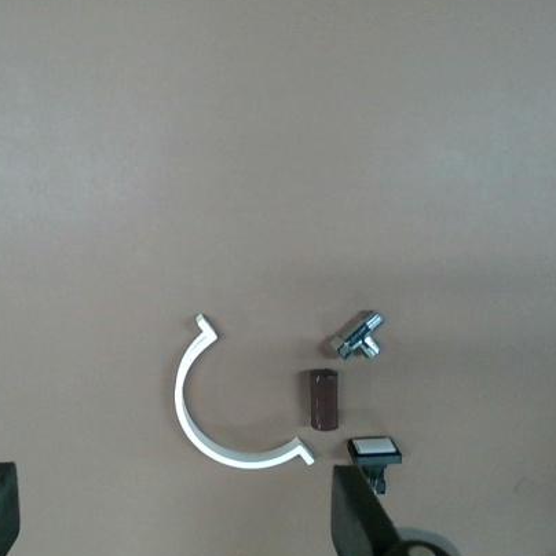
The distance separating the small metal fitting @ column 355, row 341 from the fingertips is 427 mm.
